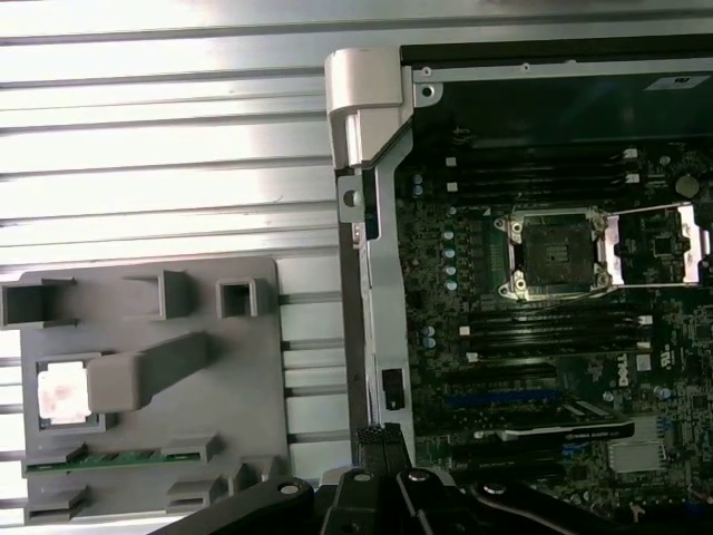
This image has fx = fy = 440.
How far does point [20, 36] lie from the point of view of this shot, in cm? approximately 38.6 cm
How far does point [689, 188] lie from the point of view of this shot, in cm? approximately 36.5 cm
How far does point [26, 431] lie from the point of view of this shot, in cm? approximately 36.7 cm
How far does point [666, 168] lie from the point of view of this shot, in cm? approximately 37.0 cm
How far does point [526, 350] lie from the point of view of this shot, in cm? approximately 36.2 cm
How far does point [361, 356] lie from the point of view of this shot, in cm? approximately 36.1 cm
